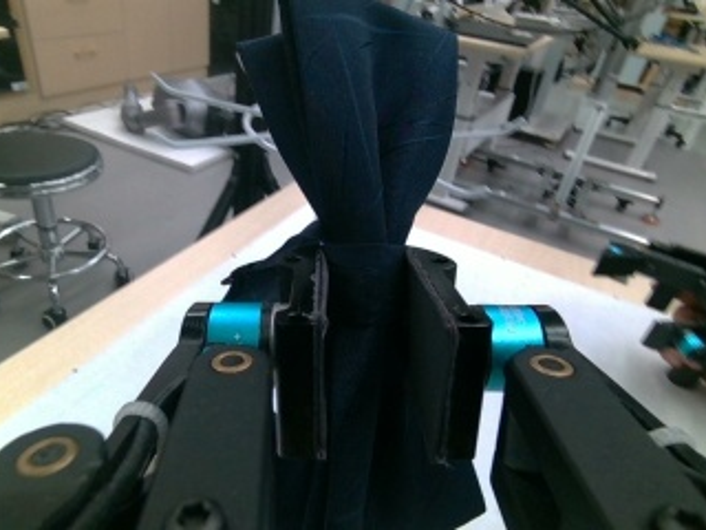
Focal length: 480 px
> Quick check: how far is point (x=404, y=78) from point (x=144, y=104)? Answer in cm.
273.9 centimetres
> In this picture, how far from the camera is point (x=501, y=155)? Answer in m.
2.600 metres
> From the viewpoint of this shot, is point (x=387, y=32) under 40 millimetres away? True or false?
false
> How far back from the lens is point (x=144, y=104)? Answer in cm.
246.7 centimetres
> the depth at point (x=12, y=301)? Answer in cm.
127.8 centimetres
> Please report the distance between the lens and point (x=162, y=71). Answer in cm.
299.0 centimetres
